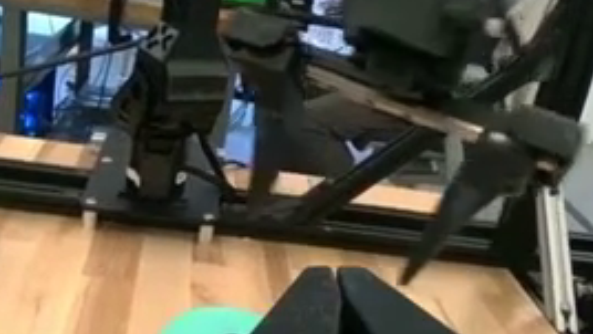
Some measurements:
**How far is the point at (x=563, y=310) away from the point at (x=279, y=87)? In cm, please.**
approximately 40 cm

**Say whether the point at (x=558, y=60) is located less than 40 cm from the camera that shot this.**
nope

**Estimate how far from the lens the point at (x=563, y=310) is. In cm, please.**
approximately 64 cm

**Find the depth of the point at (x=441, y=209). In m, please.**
approximately 0.35 m

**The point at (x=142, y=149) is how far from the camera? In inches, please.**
approximately 26 in

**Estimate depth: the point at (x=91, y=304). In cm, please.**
approximately 53 cm

